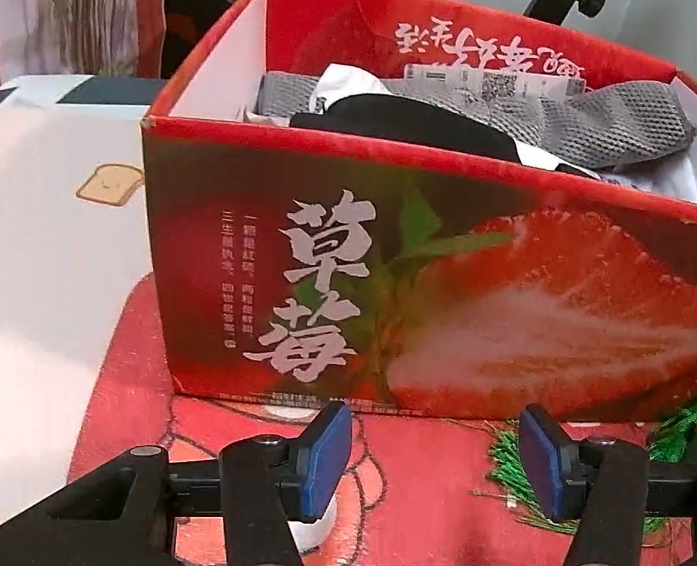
What depth does the camera see the spot at pixel (636, 92) at? Answer in centimeters. Return JSON.
Answer: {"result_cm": 31.1}
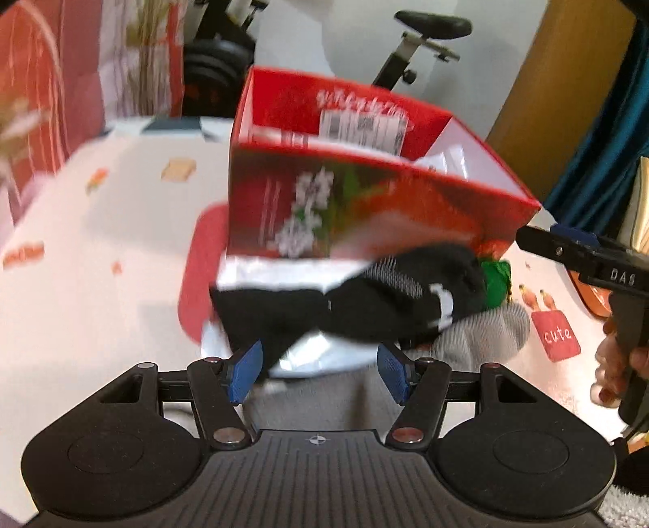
What depth does the camera see the spot at pixel (406, 117) at? Answer in centimeters. Return JSON.
Answer: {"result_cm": 39.0}
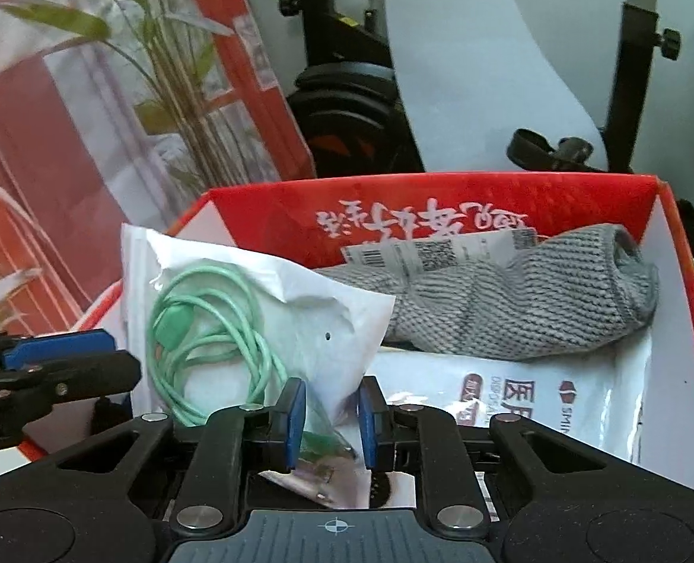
What depth does the camera see the spot at pixel (602, 99) at? Answer in centimeters. Return JSON.
Answer: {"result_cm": 82.0}
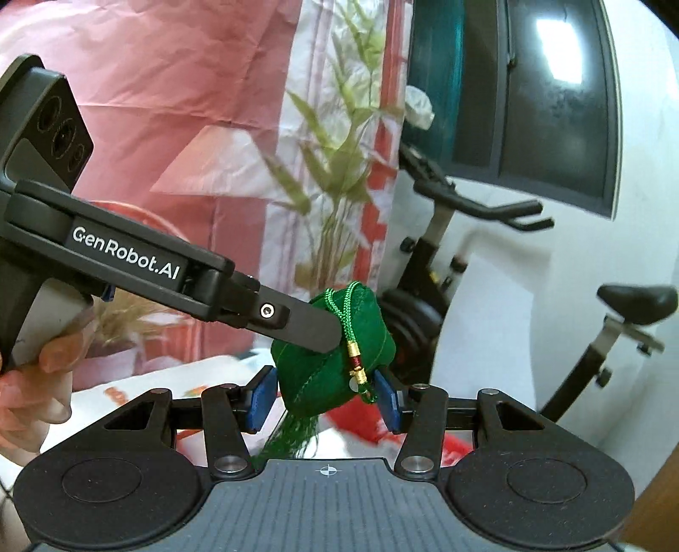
What depth does the camera see the spot at pixel (266, 86) at? Answer in centimeters. Return JSON.
Answer: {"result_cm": 47.6}
